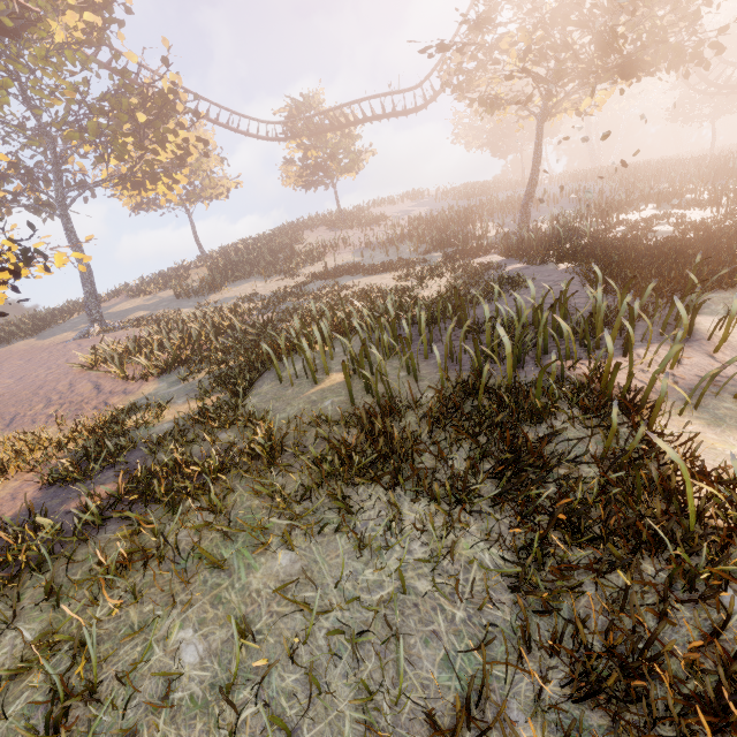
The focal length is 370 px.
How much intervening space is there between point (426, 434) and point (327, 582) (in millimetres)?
2155

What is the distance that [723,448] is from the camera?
4.11 m

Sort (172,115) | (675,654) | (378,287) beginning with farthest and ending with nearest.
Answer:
(172,115) > (378,287) > (675,654)

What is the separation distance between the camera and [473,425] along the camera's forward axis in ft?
15.8

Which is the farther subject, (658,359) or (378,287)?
(378,287)

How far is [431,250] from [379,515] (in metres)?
20.6

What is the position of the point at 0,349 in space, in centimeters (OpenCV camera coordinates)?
(-2204, -114, 2208)

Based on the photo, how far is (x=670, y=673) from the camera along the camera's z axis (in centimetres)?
213

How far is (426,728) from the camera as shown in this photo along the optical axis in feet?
7.93

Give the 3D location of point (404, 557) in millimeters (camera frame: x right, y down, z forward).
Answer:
(309, 1614, 3141)

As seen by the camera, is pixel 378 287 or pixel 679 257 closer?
pixel 679 257

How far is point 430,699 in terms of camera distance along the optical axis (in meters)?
2.54

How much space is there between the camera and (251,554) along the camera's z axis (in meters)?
3.44

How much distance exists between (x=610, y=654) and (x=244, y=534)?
10.1ft

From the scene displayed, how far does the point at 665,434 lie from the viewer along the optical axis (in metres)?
4.17

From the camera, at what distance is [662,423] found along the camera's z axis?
453 cm

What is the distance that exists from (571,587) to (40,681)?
4015 mm

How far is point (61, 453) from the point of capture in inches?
280

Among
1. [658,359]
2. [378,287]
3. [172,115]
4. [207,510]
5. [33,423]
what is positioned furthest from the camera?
[172,115]

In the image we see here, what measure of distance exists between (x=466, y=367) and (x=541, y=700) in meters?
4.83

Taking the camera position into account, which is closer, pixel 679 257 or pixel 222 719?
pixel 222 719

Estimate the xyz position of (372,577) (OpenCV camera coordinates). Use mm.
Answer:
(35, 1807, 3186)

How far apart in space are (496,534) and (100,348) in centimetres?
1476
